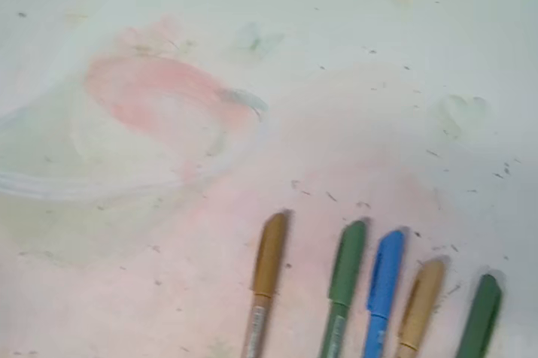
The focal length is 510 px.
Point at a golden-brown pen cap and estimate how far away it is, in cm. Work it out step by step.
Pixel: (433, 271)
Edge pixels: (407, 345), (435, 259)
Apparent span = sqrt((435 - 407)**2 + (345 - 259)**2) = 90 px
Real span ~ 5.7 cm
Depth = focal length * real span / apparent span = 510 * 5.7 / 90 = 32.3 cm
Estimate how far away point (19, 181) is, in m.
0.428
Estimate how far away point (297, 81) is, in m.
0.453
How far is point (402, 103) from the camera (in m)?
0.432
